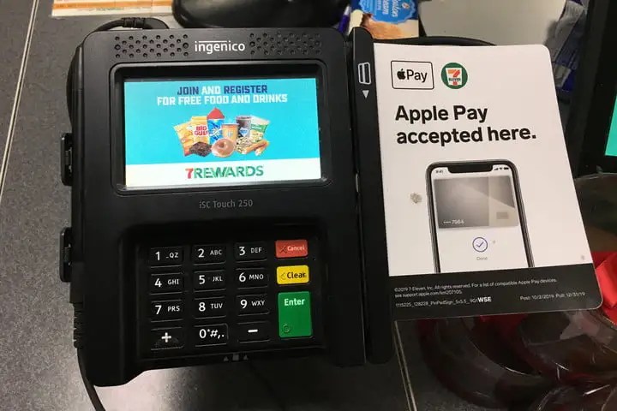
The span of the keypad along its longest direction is 0.088m.
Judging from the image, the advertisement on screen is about 0.096m long.
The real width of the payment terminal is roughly 0.163m.
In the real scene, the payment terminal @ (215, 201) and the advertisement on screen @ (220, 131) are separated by 0.037m, point to point.
